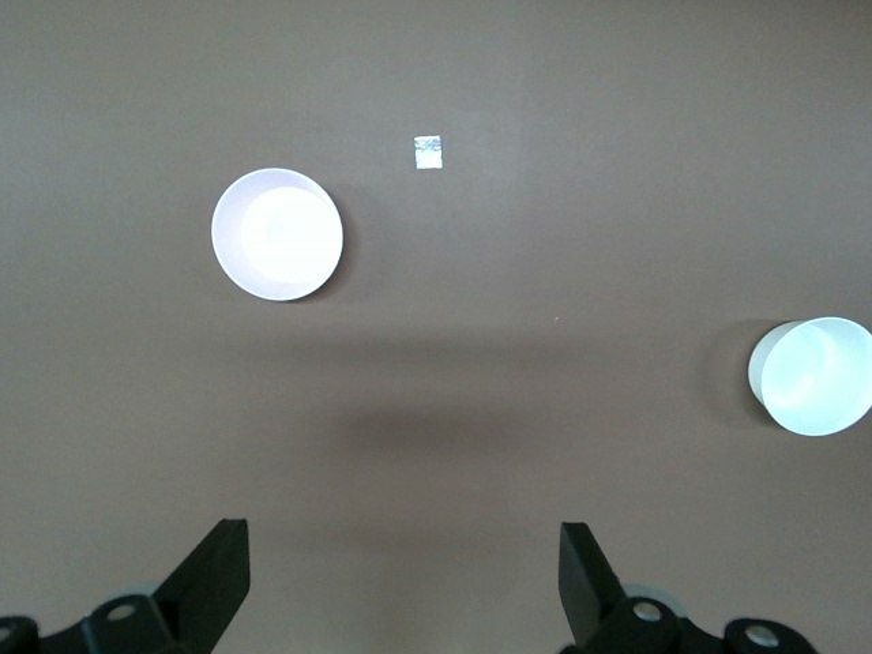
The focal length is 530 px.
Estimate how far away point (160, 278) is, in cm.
53.5
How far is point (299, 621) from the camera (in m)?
0.613
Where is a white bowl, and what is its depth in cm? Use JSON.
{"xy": [812, 375], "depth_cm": 54.6}
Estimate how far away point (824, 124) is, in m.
0.505
